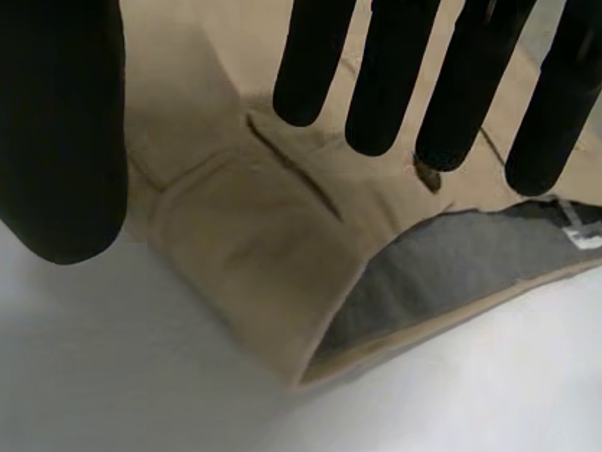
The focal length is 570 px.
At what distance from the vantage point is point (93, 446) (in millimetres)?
135

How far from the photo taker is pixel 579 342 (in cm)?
27.9

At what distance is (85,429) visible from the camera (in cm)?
13.6

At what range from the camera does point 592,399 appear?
25.9 cm

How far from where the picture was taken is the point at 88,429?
0.137 metres

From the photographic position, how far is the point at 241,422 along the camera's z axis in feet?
0.522
